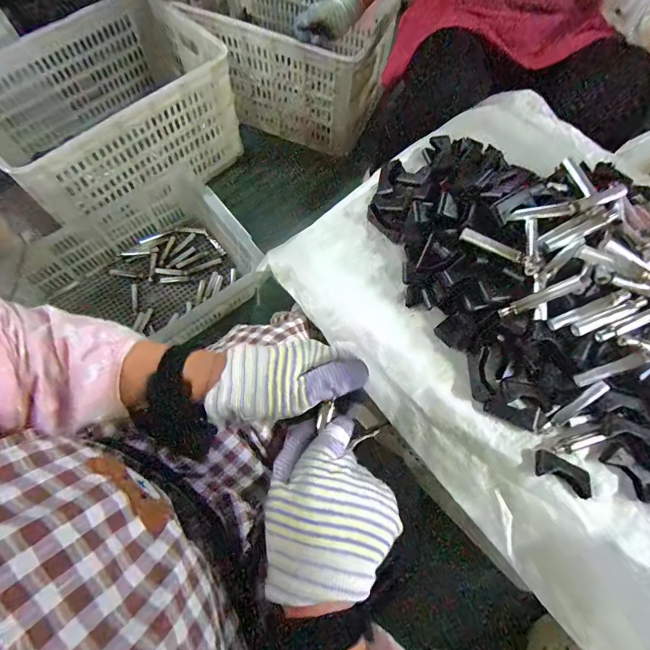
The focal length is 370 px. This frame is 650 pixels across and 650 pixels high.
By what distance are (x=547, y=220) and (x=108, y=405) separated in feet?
1.644

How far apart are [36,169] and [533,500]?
0.957m

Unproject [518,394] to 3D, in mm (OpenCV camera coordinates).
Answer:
(220, 79, 426)

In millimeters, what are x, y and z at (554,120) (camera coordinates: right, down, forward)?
(372, -332, 608)

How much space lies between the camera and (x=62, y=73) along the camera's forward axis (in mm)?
920

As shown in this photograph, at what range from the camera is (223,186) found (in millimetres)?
1098

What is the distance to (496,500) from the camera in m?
0.409

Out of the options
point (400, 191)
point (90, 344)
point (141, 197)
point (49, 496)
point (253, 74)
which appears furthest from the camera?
point (253, 74)

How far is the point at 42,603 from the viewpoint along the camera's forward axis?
7.44 inches

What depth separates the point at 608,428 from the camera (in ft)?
1.341

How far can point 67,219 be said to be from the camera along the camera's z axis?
0.834 metres

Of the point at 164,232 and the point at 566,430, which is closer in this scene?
the point at 566,430

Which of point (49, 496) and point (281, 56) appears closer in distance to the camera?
point (49, 496)

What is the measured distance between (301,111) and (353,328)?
0.865 metres

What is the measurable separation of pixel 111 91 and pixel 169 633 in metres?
1.258

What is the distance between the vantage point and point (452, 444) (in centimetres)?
42.2

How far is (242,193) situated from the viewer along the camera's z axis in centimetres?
113.5

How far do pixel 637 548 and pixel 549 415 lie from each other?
148mm

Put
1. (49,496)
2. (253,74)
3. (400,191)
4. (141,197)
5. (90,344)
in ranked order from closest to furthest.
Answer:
(49,496) < (90,344) < (400,191) < (141,197) < (253,74)

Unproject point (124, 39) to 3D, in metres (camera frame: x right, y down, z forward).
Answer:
(-0.527, -0.749, 0.983)

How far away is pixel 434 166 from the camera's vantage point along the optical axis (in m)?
0.523

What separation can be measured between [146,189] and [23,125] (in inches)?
13.89

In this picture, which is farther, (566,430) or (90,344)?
(566,430)
